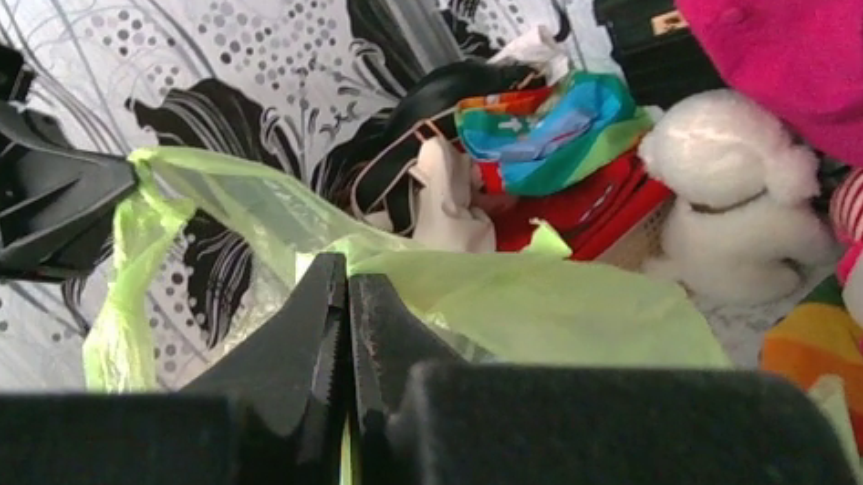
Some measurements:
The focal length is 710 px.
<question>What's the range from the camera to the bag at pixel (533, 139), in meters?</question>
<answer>0.810 m</answer>
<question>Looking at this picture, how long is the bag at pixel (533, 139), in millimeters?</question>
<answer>214 mm</answer>
